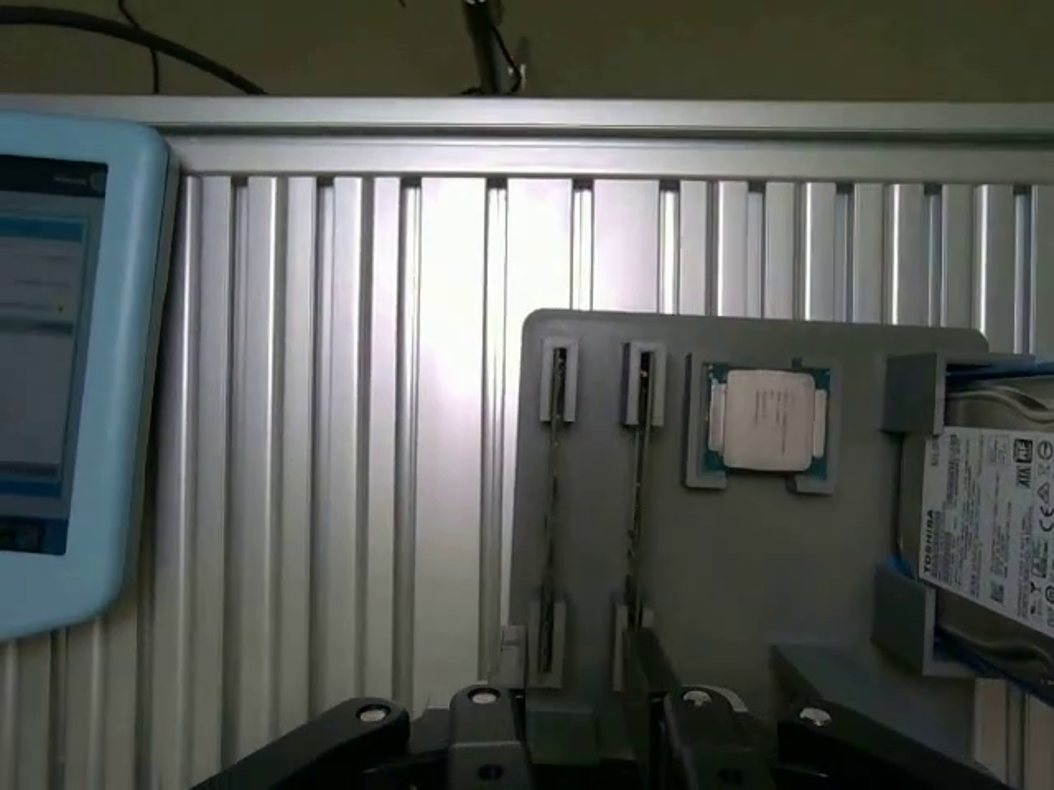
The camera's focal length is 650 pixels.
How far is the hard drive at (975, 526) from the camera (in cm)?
23.3
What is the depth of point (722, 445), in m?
0.275
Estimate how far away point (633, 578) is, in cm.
28.3
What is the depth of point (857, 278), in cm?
29.4
